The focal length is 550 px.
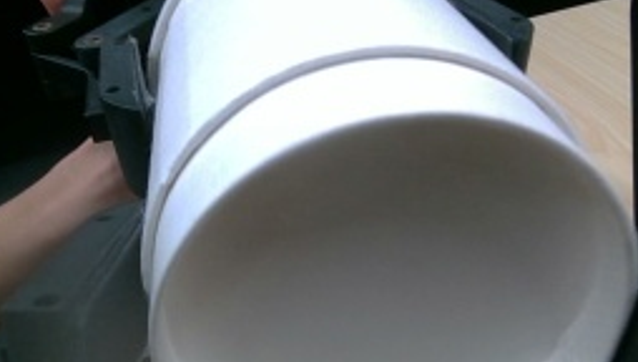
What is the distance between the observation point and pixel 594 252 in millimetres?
68

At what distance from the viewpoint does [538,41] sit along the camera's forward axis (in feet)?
1.54

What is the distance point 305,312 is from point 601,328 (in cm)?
3.8

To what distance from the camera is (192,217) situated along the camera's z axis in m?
0.06

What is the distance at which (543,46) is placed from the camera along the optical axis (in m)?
0.46

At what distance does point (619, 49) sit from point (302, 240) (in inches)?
17.36

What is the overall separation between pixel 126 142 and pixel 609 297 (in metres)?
0.09

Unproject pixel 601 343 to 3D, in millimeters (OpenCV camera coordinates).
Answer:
(36, 21, 70)

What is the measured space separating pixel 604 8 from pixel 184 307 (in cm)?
54.3

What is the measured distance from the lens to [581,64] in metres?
0.41

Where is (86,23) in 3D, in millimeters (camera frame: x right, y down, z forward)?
(-64, -43, 149)

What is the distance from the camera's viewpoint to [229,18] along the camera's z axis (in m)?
0.08

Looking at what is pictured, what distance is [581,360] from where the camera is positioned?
0.233 feet

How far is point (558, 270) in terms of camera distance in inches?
2.70

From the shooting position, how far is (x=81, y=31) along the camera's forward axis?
14.7 cm

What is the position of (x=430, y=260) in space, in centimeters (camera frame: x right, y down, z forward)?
(1.4, 1.0, 6.7)

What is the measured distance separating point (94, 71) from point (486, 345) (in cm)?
11.0
